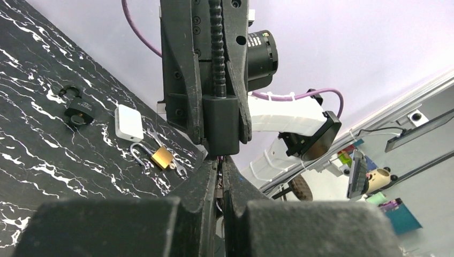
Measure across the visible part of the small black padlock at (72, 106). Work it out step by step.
Actual size ≈ 5.0 cm
Opposite edges: (65, 111), (85, 100)
Apparent size = √((85 − 65)² + (111 − 100)²) = 23 px
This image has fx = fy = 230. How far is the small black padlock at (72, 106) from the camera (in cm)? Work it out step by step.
Distance from the camera = focal length × actual size / apparent size = 230 × 5.0 / 23 = 50.0 cm
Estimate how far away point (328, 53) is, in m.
0.707
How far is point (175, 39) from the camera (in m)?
0.159
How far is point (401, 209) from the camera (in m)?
2.194
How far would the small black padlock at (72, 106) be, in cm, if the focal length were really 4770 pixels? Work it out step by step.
Distance from the camera = focal length × actual size / apparent size = 4770 × 5.0 / 23 = 1037.0 cm
